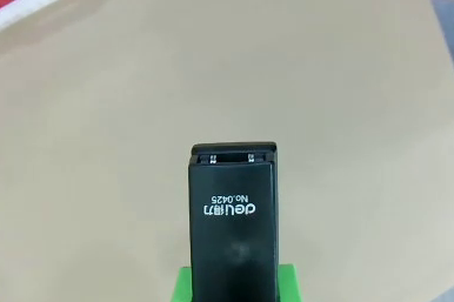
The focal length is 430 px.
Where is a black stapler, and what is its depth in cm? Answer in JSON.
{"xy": [233, 272], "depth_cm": 12.4}
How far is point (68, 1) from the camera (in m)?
0.377
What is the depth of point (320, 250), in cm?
46.5
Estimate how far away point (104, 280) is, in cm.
43.2
